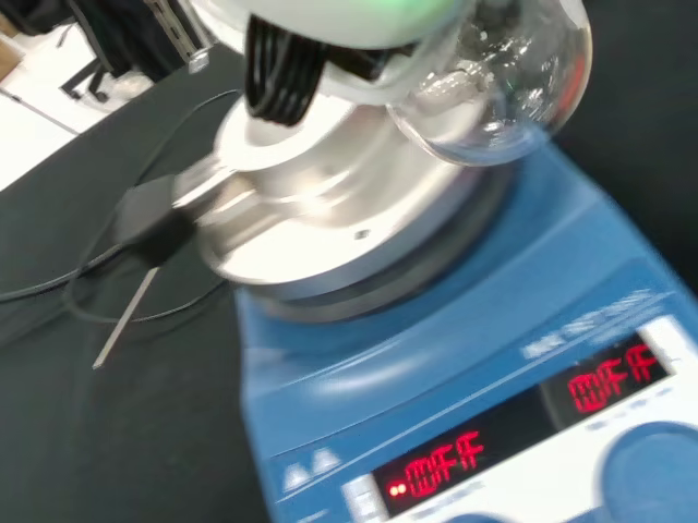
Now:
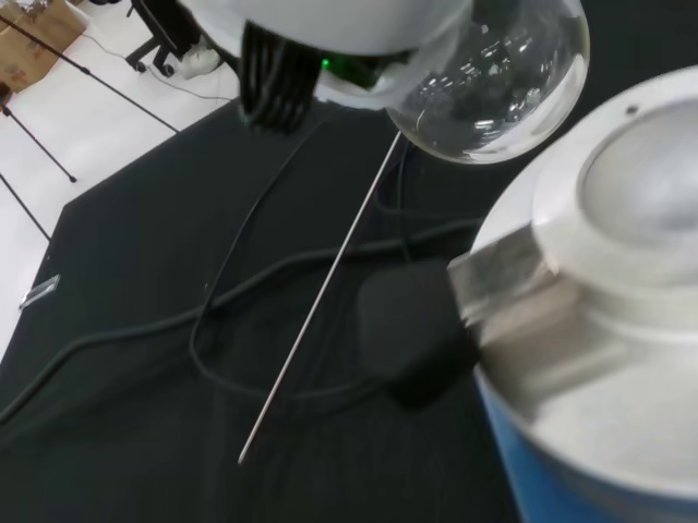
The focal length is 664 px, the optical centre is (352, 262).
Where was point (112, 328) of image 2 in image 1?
[8, 297]
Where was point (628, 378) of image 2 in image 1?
[276, 229]
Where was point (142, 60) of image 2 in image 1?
[77, 88]
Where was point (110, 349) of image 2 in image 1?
[5, 312]
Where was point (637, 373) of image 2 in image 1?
[281, 225]
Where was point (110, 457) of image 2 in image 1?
[0, 390]
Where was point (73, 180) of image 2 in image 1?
hidden
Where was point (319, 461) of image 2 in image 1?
[154, 363]
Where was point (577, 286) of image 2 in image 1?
[243, 173]
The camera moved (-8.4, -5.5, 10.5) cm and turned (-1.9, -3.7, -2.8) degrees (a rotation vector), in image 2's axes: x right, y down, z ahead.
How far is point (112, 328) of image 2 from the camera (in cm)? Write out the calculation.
Same point in image 1: (8, 297)
Lens distortion: small
Corrected for the turn = (8, 297) rotated by (1.9, 3.7, 2.8) degrees = (60, 259)
Disparity in y = 259 - 328 = -69 px
Pixels from centre = 259 - 262 = -3 px
Depth = (focal length · move down - pixels from centre · move ahead) / disparity = (664 · (-5.5) - (-3) · 10.5) / (-69) = (-3652 - (-31.5)) / (-69) = -3620.5 / (-69) = 52.5 cm
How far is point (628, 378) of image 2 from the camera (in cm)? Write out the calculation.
Same point in image 1: (276, 229)
Lens distortion: small
Corrected for the turn = (276, 229) rotated by (1.9, 3.7, 2.8) degrees = (321, 204)
Disparity in x = 321 - 628 = -307 px
Pixels from centre = 321 - 352 = -31 px
Depth = (focal length · move right - pixels from centre · move ahead) / disparity = (664 · (-8.4) - (-31) · 10.5) / (-307) = (-5577.6 - (-325.5)) / (-307) = -5252.1 / (-307) = 17.1 cm
